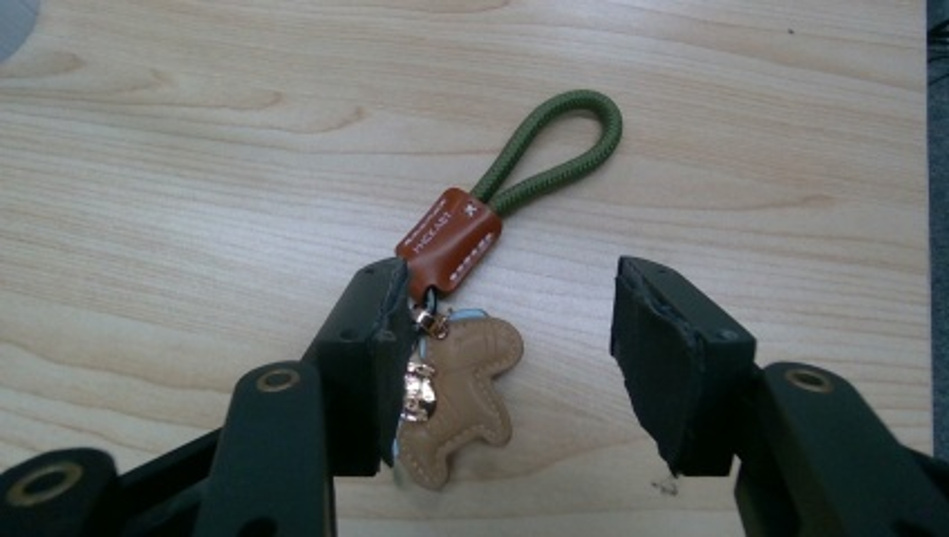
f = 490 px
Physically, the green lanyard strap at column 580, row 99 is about 6.1 centimeters in length.
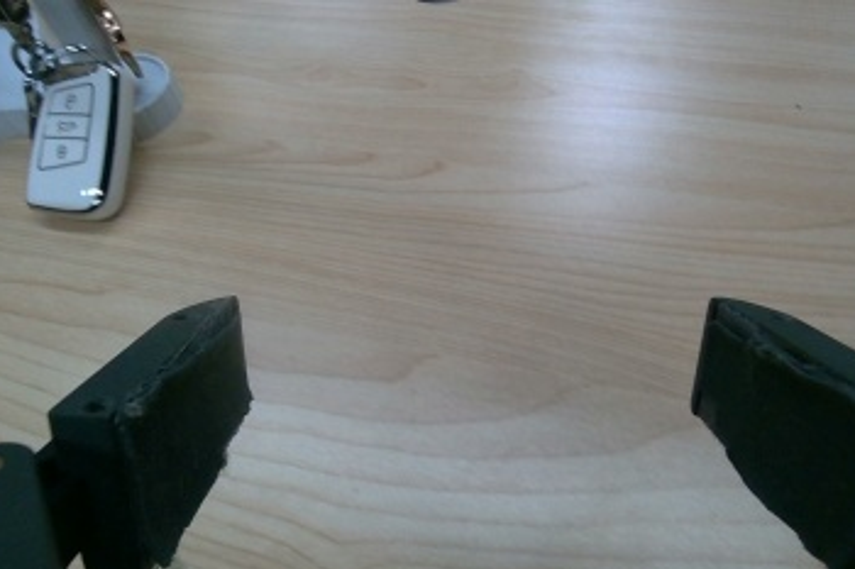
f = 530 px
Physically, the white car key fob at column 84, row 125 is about 6.6 centimeters in length.
